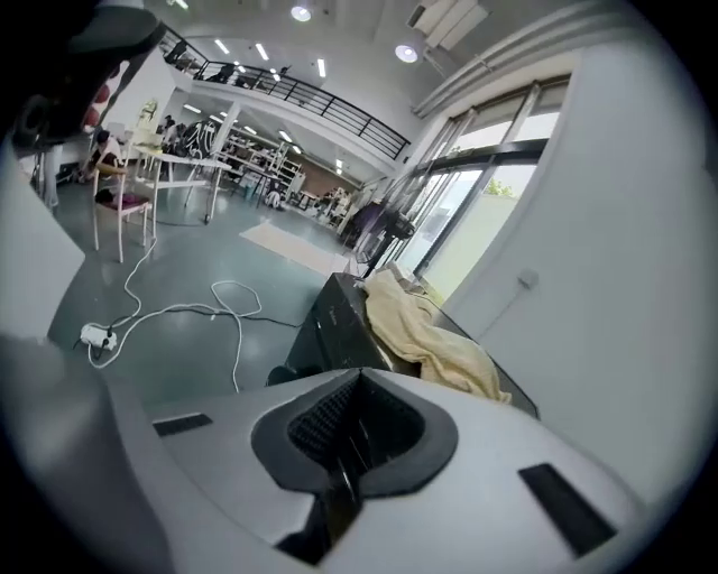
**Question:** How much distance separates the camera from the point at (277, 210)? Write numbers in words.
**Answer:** four hundred fifteen centimetres

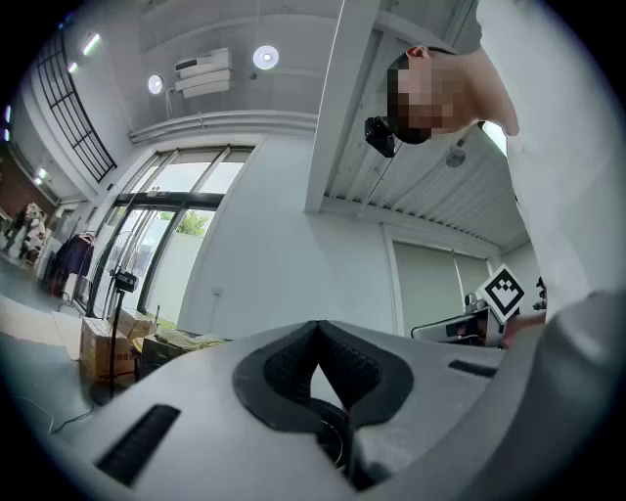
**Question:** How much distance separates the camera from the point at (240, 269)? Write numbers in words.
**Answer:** one hundred forty-nine centimetres

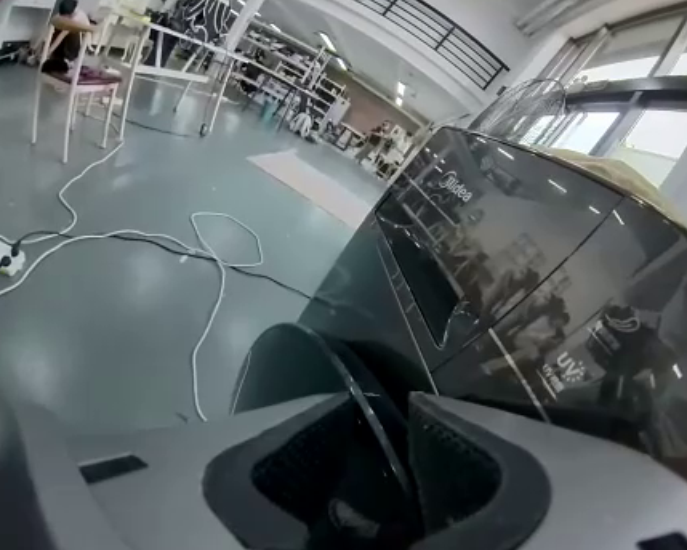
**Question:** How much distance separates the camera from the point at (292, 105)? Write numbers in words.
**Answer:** four hundred twenty-seven centimetres

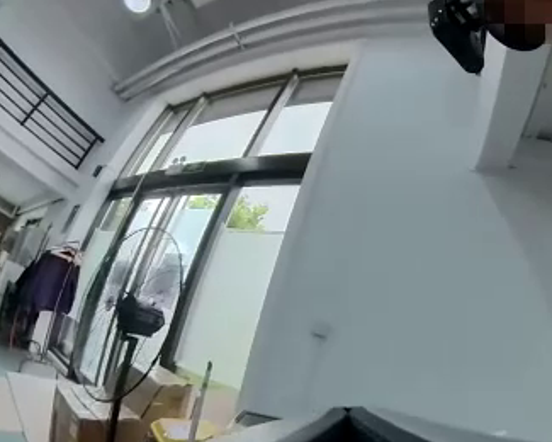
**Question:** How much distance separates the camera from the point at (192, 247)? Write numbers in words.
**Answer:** two hundred fifty-six centimetres

